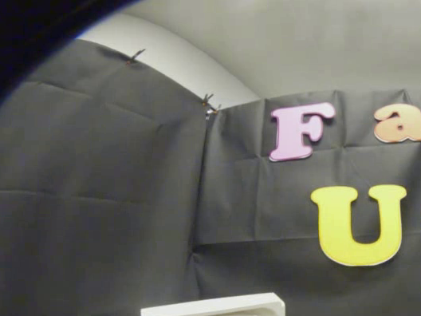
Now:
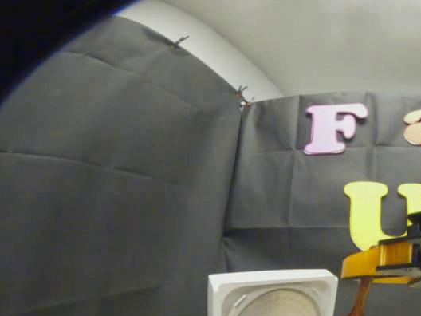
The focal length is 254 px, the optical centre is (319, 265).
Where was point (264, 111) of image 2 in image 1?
[229, 118]
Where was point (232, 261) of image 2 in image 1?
[202, 277]
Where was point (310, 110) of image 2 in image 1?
[275, 114]
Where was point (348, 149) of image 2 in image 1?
[315, 153]
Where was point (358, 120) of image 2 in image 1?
[325, 120]
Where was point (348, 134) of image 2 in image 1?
[314, 137]
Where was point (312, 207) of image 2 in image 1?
[280, 218]
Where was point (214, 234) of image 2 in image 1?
[181, 252]
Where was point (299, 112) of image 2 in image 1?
[264, 117]
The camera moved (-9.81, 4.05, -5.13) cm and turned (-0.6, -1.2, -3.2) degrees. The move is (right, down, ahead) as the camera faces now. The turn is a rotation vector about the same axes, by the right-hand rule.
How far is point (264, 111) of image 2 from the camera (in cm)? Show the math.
In image 1: (229, 118)
Lens distortion: too large to triangulate
Depth ≈ 108.3 cm
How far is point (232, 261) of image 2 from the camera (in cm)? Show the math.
In image 1: (202, 277)
Lens distortion: too large to triangulate
Depth ≈ 107.4 cm
